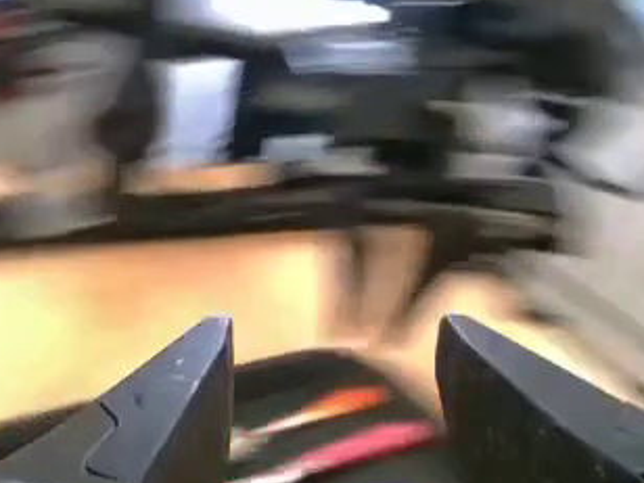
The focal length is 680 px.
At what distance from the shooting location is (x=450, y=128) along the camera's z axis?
358 millimetres

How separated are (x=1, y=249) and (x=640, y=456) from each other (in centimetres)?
60.2

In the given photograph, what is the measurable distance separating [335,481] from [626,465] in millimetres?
406

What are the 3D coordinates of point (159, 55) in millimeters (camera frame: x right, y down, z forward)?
(-144, -165, 590)

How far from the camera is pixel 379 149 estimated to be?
36.0cm

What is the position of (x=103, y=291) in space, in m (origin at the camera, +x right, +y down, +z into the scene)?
(-0.187, 0.043, 0.563)

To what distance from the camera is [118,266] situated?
60.1 cm

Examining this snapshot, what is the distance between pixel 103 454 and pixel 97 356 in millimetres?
457

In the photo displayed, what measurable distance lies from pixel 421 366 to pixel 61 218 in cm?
35.5

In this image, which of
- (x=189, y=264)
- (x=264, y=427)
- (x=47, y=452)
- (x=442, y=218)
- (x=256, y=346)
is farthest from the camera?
(x=189, y=264)

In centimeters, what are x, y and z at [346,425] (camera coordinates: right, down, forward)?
(1.6, 13.2, 48.9)

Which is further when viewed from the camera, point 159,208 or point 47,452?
point 159,208

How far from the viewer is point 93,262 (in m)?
0.597

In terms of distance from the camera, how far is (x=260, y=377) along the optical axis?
496mm

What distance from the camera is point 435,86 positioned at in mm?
346

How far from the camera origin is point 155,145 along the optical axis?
24.75 inches

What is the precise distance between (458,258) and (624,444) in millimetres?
316

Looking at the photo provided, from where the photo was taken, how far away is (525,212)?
1.155 ft

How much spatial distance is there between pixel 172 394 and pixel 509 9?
36.7 cm

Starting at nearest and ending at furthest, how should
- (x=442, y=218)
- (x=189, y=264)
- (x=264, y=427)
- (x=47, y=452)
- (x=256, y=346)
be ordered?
(x=47, y=452) < (x=442, y=218) < (x=264, y=427) < (x=256, y=346) < (x=189, y=264)

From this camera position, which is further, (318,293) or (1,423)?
(318,293)

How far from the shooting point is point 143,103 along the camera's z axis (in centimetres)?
60.3

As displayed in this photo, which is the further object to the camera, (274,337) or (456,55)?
(274,337)
